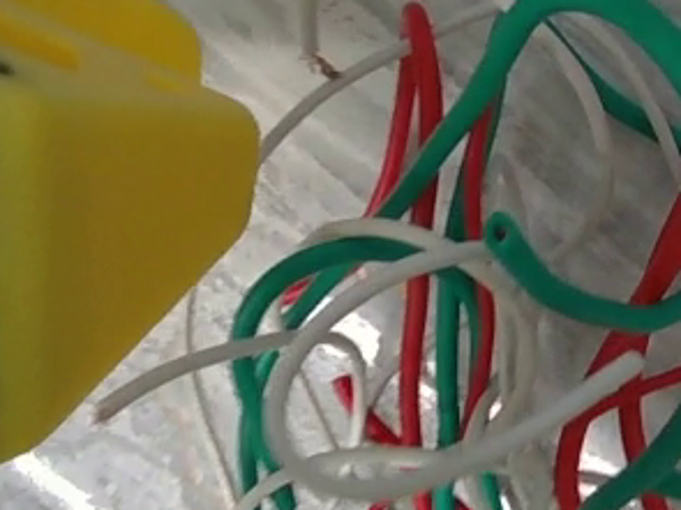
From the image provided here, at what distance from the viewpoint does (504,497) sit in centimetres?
13.3

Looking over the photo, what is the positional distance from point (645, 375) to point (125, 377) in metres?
0.100

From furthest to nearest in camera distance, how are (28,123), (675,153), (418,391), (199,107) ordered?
(418,391), (675,153), (199,107), (28,123)

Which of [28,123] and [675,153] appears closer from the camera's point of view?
[28,123]

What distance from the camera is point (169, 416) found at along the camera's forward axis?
17.4 centimetres

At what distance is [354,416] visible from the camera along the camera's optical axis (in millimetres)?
147

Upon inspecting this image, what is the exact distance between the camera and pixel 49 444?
193 millimetres

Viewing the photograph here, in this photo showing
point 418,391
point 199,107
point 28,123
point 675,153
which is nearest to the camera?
point 28,123

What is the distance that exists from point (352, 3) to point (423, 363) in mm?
57

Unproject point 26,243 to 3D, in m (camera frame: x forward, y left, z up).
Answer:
(0.072, 0.023, 0.001)

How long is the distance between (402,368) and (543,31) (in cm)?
5.5

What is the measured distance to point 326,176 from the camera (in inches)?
5.82

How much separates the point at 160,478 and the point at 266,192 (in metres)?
0.062

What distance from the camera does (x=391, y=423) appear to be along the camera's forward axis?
0.147 meters

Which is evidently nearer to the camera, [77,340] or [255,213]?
[77,340]

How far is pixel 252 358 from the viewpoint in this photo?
0.144m

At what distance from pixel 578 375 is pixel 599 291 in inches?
0.51

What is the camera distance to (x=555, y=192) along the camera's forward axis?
0.127m

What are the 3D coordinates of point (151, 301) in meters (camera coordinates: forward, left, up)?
(0.088, 0.018, -0.004)

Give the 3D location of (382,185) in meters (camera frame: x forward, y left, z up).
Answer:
(0.139, -0.007, 0.011)

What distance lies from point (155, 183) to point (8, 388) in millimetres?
21

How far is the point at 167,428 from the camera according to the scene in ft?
0.572
